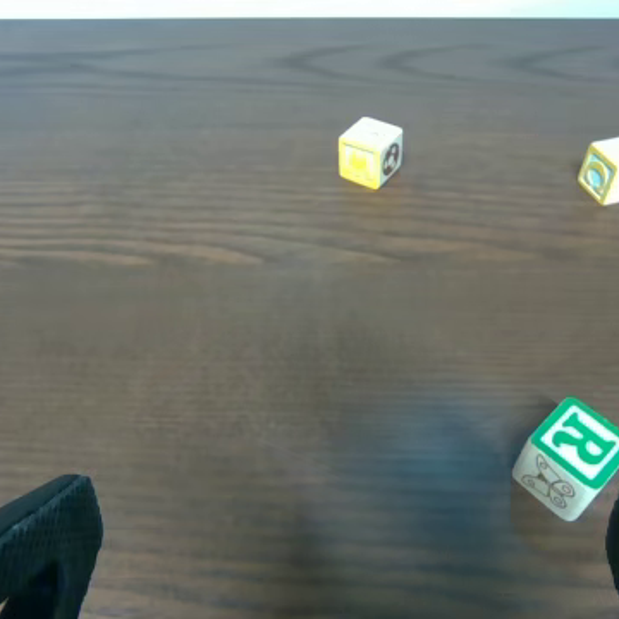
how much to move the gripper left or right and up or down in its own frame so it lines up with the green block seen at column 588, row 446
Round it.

Move 0.09 m right and 0.06 m down.

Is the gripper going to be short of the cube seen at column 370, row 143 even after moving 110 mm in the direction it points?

Yep

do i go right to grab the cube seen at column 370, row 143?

Yep

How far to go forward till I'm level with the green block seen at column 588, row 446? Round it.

About 0.09 m along the axis.

